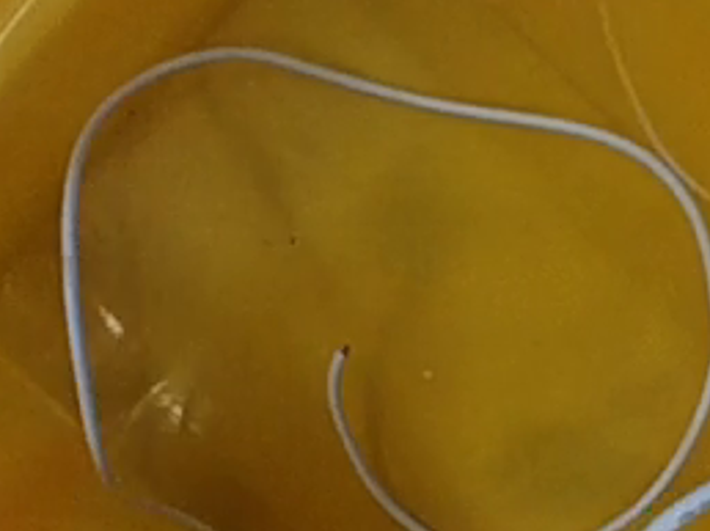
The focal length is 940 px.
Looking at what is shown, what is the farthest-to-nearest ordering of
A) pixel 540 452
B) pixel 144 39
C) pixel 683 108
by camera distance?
1. pixel 540 452
2. pixel 144 39
3. pixel 683 108

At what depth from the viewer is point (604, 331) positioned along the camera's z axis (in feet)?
0.49

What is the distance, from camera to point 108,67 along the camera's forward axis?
0.416 ft

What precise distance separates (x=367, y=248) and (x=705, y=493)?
6.8 centimetres

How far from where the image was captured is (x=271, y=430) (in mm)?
154

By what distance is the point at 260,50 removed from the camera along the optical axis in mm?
146

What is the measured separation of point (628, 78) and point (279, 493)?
0.291 feet

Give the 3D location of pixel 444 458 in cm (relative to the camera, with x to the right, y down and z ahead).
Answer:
(1.4, 3.2, 15.3)

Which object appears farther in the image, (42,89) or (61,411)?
(61,411)

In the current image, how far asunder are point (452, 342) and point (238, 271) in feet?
0.12

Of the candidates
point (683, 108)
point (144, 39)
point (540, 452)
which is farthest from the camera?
point (540, 452)

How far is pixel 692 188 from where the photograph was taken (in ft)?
0.45

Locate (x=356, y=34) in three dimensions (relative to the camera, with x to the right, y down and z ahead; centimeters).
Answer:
(0.0, -3.6, 14.5)

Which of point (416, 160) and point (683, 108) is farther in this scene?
point (416, 160)

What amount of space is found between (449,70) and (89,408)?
8.1cm

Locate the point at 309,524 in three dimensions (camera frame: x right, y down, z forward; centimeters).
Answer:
(-0.9, 4.4, 15.6)

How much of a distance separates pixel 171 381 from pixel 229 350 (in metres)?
0.01

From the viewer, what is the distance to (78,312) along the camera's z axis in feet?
0.50

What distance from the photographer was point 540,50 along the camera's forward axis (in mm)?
138

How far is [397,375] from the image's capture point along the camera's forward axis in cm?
15.2

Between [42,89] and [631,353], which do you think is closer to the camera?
[42,89]

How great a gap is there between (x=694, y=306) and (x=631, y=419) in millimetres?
22

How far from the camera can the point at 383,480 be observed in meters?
0.15
